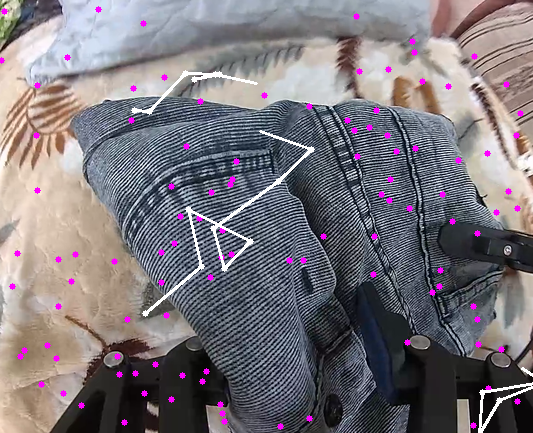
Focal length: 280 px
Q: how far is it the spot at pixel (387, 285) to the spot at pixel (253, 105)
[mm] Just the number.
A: 228
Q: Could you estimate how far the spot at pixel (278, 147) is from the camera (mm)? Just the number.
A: 121
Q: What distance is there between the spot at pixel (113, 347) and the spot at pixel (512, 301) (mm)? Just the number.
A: 427
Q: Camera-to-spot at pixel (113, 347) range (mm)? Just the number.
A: 158
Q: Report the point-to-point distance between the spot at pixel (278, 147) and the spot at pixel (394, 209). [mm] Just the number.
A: 62
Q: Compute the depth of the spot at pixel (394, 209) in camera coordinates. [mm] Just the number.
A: 123
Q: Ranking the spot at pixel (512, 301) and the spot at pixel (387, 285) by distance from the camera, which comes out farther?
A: spot at pixel (512, 301)
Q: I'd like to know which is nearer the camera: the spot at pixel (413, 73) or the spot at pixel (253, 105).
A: spot at pixel (253, 105)
